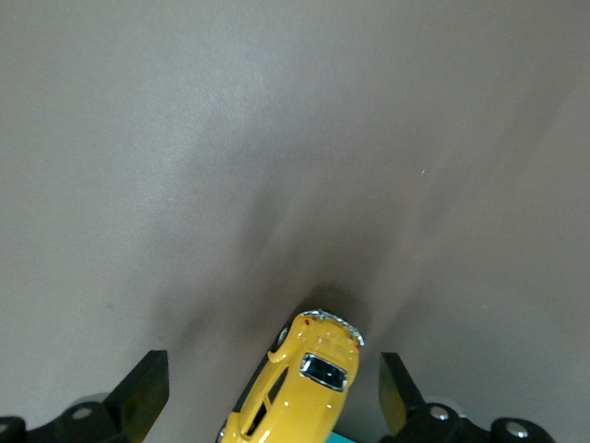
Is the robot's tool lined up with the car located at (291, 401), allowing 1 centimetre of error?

No

